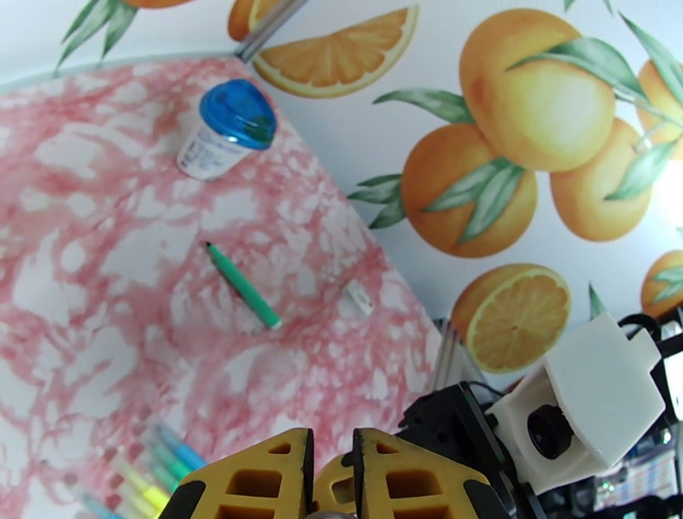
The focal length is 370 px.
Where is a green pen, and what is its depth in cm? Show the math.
Pixel: (226, 267)
Edges: (206, 243), (277, 327)
Apparent span = sqrt((277 - 206)^2 + (327 - 243)^2) = 110 px
Actual span: about 12.2 cm
Distance = focal length * actual span / apparent span = 370 * 12.2 / 110 = 41.0 cm
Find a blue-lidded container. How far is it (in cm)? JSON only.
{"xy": [238, 125], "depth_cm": 34.6}
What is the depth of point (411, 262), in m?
0.74
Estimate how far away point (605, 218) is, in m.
0.52
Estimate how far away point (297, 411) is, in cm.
37.7
